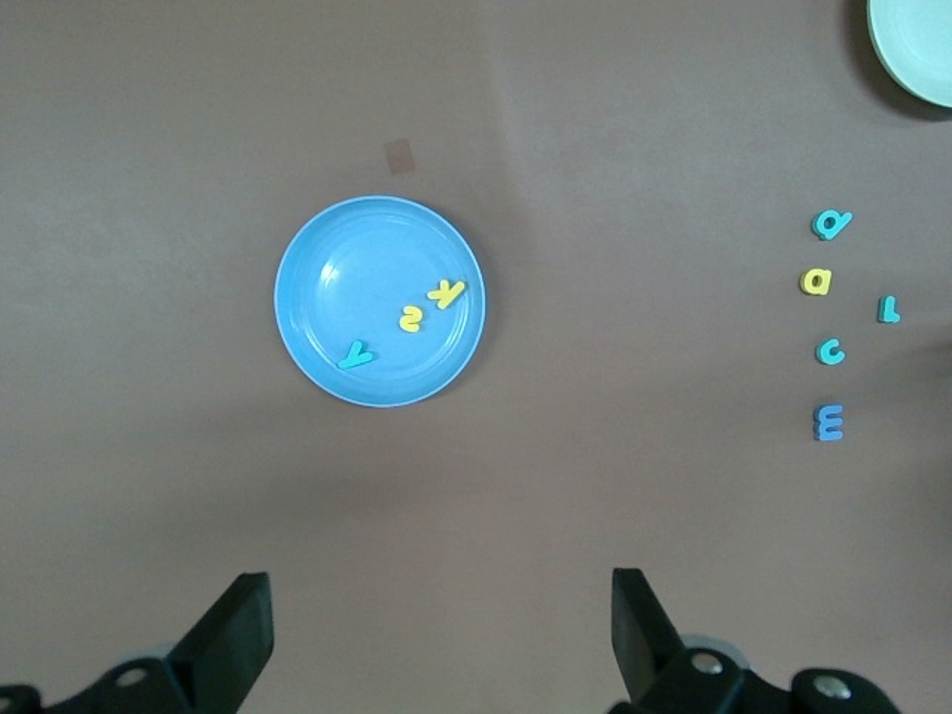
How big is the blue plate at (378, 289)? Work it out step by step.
True size: about 19.8 cm
Edge pixels: (380, 197), (380, 406)
Size in pixels = 406 - 197 = 209 px
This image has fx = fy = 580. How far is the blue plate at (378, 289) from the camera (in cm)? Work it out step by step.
Depth = focal length * true size / size in pixels = 580 * 19.8 / 209 = 54.9 cm
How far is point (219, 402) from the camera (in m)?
0.582
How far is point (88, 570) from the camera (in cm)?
61.3
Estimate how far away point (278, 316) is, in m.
0.541
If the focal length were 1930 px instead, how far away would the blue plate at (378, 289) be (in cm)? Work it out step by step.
Depth = focal length * true size / size in pixels = 1930 * 19.8 / 209 = 182.8 cm
